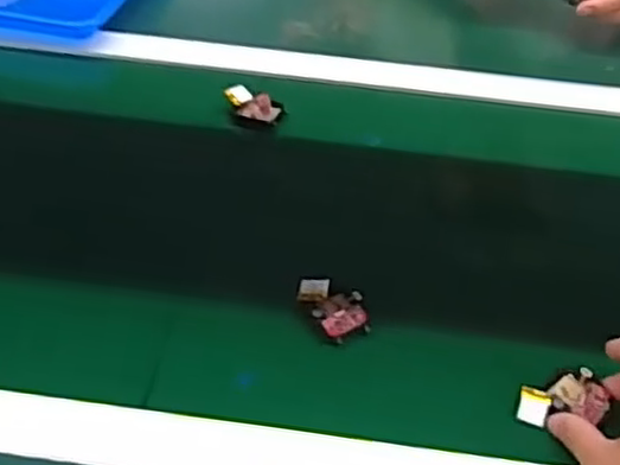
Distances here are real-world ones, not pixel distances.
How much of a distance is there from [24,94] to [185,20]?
0.508 meters

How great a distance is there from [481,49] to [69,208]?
0.908 meters

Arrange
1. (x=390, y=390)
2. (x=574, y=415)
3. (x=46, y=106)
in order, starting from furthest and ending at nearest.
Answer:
1. (x=46, y=106)
2. (x=390, y=390)
3. (x=574, y=415)

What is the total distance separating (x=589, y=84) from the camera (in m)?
0.831

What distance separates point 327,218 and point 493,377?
0.936 feet

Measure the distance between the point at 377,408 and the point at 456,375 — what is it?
0.058 m

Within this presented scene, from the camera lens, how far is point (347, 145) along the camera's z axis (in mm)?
743

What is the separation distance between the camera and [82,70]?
1.389 metres

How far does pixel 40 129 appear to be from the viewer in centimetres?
147.7

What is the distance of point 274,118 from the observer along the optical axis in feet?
2.392

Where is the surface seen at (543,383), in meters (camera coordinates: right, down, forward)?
(0.153, 0.099, 0.520)

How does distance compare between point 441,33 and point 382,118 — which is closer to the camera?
point 382,118

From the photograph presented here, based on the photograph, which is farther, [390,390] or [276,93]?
[276,93]

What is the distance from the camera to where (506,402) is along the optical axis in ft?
1.693

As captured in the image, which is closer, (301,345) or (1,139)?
(301,345)

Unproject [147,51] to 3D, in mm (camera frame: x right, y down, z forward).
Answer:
(-164, -183, 819)

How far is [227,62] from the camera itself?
0.819 m

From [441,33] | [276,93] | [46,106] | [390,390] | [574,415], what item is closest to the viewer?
[574,415]

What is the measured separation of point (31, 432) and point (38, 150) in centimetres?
106.2

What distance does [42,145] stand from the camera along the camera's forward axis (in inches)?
58.67

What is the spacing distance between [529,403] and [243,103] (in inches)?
14.84

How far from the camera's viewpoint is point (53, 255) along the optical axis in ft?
5.090

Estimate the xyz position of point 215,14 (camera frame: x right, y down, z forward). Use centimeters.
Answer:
(-12.3, -28.3, 104.6)
